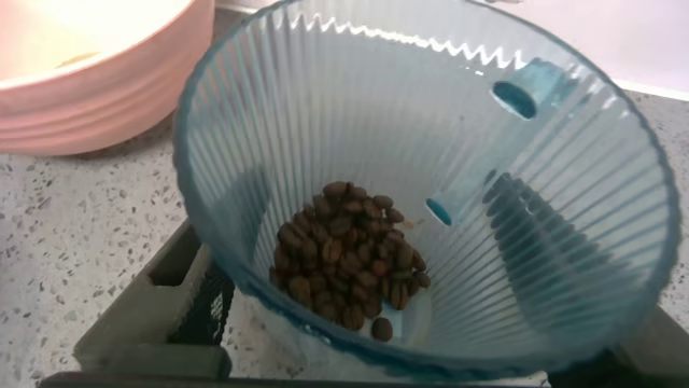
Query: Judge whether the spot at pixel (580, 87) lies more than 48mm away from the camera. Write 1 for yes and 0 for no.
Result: 1
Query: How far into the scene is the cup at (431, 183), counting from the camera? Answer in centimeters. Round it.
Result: I'd estimate 14cm.
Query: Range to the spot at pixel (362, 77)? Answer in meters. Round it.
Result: Approximately 0.13m.
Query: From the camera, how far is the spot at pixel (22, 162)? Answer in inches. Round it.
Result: Estimated at 7in.
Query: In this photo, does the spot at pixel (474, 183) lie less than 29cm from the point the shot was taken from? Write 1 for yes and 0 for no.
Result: 1
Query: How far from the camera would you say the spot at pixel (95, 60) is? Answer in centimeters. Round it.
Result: Approximately 11cm.
